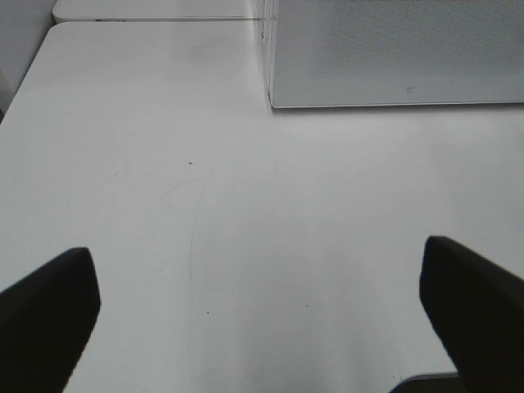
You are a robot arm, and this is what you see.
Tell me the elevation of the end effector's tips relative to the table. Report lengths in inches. About 9.8 in
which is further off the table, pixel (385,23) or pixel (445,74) Pixel (385,23)
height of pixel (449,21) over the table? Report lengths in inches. About 5.1 in
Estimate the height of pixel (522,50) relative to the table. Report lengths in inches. About 3.5 in
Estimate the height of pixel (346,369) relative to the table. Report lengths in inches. About 0.0 in
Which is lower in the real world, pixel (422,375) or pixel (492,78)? Pixel (422,375)
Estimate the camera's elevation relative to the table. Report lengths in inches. About 14.2 in
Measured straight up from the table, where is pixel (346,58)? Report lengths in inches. About 3.4 in
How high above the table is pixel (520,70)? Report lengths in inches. About 2.4 in
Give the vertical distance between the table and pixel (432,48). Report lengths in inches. About 3.8 in
